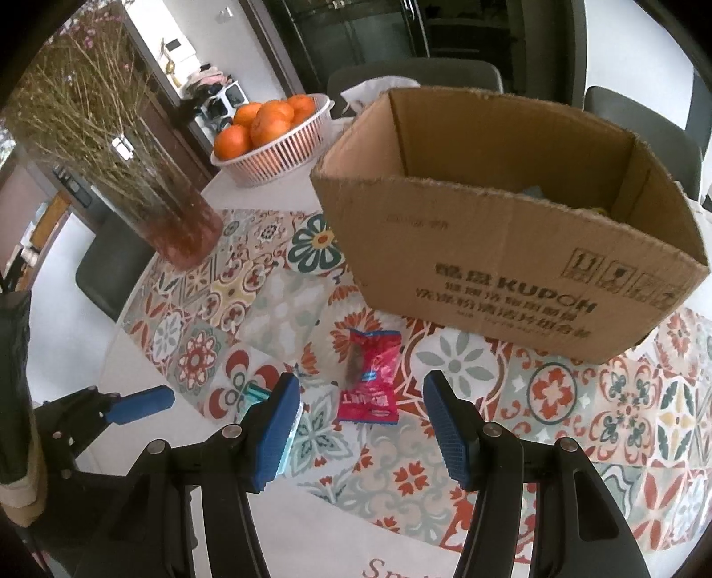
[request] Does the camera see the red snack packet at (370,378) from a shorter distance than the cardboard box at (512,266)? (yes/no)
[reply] No
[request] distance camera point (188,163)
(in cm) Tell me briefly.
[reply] Point (188,163) is at a depth of 150 cm.
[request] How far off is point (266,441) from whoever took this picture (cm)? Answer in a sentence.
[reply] From where the picture was taken, point (266,441) is about 8 cm away.
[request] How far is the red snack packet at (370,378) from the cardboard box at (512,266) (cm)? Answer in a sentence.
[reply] Measured in 3D, the distance from the red snack packet at (370,378) to the cardboard box at (512,266) is 13 cm.
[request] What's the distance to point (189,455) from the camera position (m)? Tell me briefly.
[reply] Point (189,455) sits 0.07 m from the camera.
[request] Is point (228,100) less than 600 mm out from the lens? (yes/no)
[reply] No
